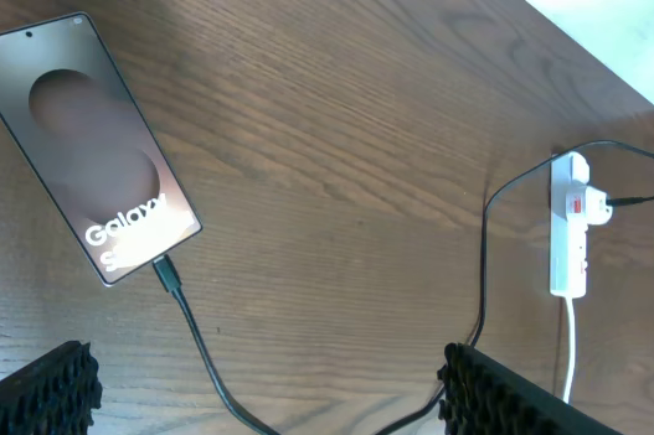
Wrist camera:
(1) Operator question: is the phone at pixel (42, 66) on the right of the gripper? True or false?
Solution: False
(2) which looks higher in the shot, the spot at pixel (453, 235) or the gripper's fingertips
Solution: The spot at pixel (453, 235)
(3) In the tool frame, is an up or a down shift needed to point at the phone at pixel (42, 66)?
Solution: Up
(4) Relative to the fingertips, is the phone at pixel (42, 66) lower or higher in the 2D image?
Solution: Higher
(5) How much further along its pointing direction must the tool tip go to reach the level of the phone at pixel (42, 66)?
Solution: 190 mm
